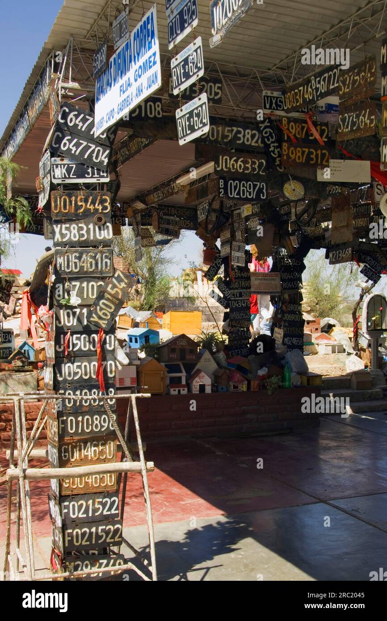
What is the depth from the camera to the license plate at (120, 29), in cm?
593.0
